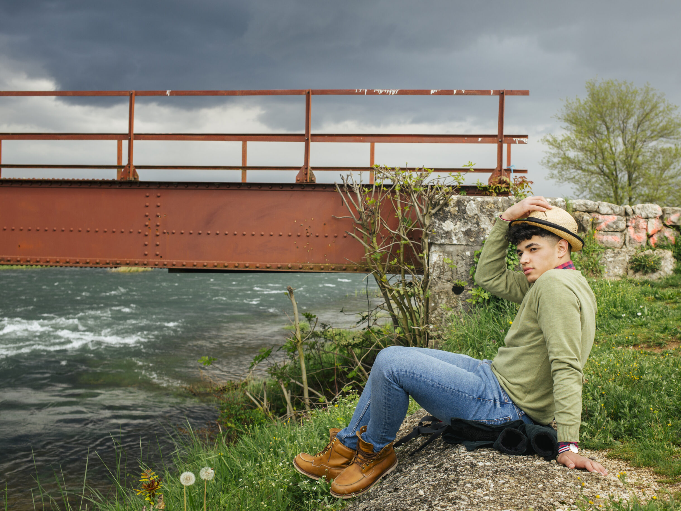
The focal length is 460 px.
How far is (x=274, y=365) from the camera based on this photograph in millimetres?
6943

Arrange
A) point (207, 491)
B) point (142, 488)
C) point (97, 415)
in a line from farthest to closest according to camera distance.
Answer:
point (97, 415) → point (207, 491) → point (142, 488)

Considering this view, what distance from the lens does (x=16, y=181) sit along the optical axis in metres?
6.27

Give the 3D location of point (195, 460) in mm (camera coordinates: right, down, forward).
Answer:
(-1460, 2063, 4662)

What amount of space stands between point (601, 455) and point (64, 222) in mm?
6631

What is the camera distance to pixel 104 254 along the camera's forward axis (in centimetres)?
630

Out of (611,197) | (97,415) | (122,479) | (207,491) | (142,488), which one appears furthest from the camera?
(611,197)

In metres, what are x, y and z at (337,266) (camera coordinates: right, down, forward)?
(-0.04, 0.14, 6.12)

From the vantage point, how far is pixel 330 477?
2695mm

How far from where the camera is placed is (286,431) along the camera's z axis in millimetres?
4321

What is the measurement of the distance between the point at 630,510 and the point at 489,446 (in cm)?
67

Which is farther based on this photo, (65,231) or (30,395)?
(30,395)

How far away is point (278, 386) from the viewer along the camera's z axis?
26.8ft

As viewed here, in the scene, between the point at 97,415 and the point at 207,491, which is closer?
the point at 207,491

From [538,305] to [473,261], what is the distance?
3588 millimetres

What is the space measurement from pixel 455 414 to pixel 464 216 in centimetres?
375

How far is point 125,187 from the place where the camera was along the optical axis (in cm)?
625

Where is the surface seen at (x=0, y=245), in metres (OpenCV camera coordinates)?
(-4.68, -0.14, 6.36)

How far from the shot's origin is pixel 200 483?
392cm

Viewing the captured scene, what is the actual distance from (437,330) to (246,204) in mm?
3000

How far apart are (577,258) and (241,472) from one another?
564 centimetres

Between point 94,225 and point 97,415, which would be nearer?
point 94,225

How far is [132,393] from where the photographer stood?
9.53m
